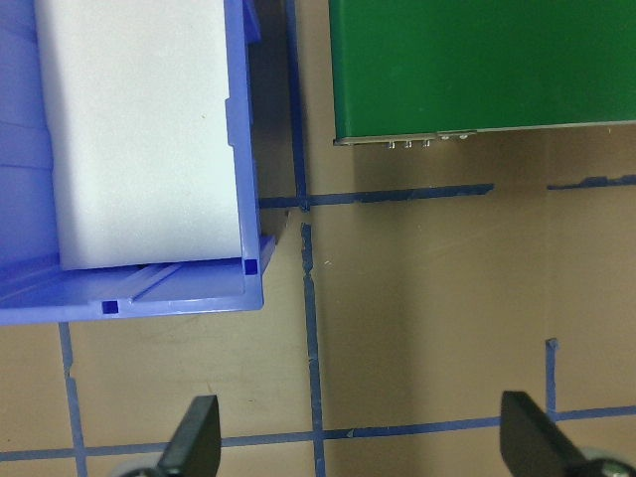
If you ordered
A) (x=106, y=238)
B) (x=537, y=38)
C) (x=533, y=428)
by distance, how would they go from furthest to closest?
1. (x=106, y=238)
2. (x=537, y=38)
3. (x=533, y=428)

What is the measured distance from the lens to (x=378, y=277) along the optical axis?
45.0 cm

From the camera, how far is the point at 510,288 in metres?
0.45

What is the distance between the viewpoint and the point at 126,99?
15.55 inches

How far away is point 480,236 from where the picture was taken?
1.467ft

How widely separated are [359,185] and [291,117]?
3.53 inches

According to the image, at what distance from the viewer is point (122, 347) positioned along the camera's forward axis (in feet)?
1.49

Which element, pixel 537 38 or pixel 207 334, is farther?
pixel 207 334

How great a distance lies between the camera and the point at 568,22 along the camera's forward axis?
0.36 m

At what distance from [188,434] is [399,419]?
0.39 metres

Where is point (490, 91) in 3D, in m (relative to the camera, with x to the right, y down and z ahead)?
(0.133, -0.116, 0.362)

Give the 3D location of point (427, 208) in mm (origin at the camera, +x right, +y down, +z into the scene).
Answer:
(102, -30, 443)

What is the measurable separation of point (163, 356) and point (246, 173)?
248 millimetres

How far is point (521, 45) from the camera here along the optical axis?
0.36 metres

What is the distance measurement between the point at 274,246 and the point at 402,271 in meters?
0.13

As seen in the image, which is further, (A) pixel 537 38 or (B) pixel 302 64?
(B) pixel 302 64

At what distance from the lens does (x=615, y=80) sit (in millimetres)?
362

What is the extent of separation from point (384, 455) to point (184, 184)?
335 millimetres

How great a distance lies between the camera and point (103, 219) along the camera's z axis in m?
0.40

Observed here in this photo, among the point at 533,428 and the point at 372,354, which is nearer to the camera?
the point at 533,428

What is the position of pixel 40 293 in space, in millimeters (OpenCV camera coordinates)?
(-211, 41, 343)

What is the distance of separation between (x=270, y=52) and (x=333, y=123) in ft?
0.28

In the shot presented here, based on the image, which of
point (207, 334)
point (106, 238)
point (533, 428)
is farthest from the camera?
point (207, 334)
